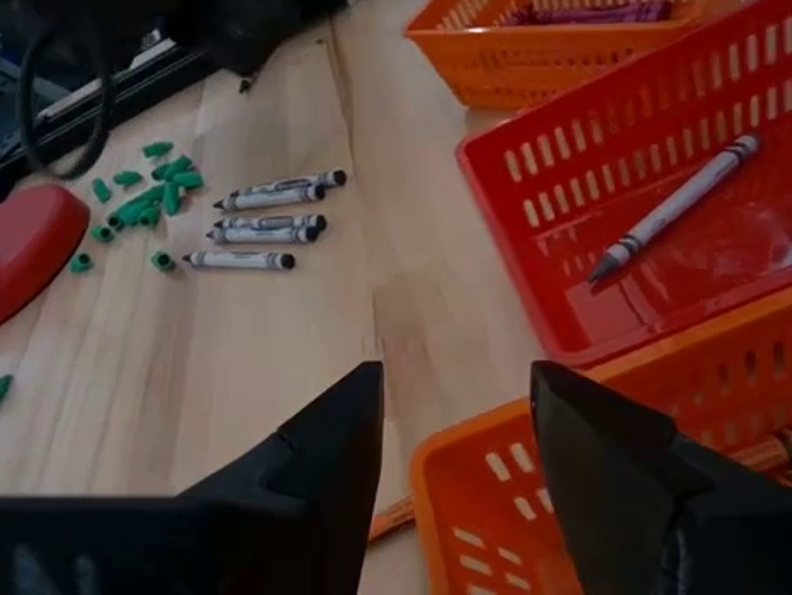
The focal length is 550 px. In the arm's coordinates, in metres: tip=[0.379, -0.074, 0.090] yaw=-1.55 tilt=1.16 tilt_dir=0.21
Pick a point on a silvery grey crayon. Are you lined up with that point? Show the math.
Silvery grey crayon: at (741, 150)
Going straight down, the gripper lands at: (564, 541)
Error right in the picture ≈ 0.099 m
Error up in the picture ≈ 0.129 m
Picture right, in the arm's axes = (cos(yaw), sin(yaw)) = (cos(-1.55), sin(-1.55)) = (0.021, -1.000)
Picture up, in the arm's axes = (-sin(yaw), cos(yaw)) = (1.000, 0.021)
Move = error right × picture right + error up × picture up = 0.099 × (0.021, -1.000) + 0.129 × (1.000, 0.021) = (0.131, -0.096) m
Goal = tip + move = (0.379, -0.074) + (0.131, -0.096) = (0.510, -0.170) m
Length of the move = √(0.131² + (-0.096)²) = 0.162 m
Lined up (within 0.02 m)? 0.162 ≥ 0.02, so no
